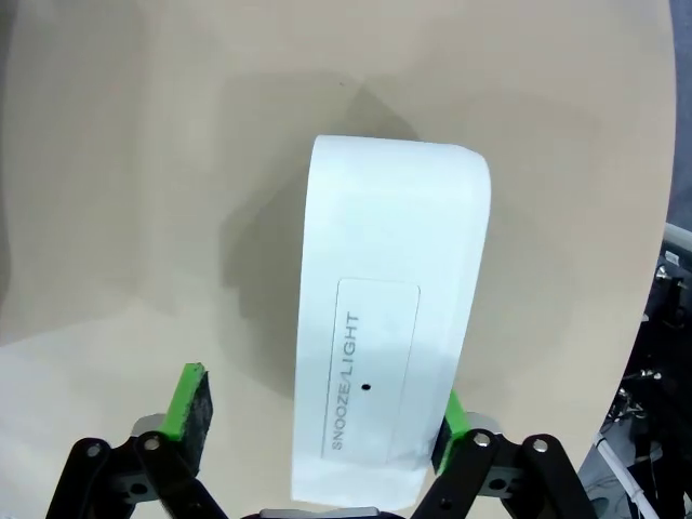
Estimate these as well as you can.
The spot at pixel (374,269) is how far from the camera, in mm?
84
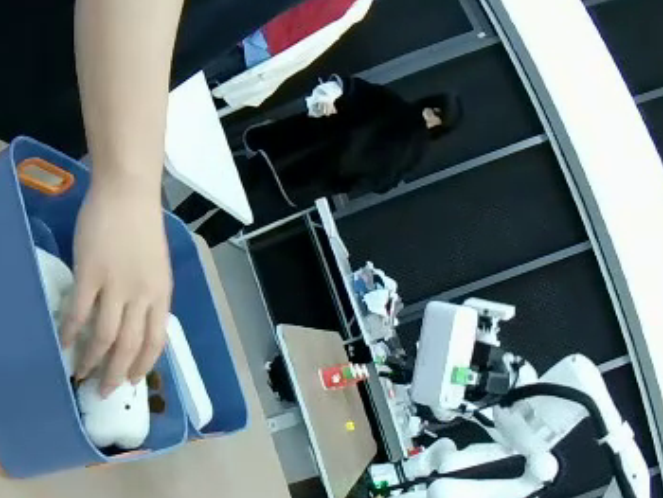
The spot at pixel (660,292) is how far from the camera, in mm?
4411
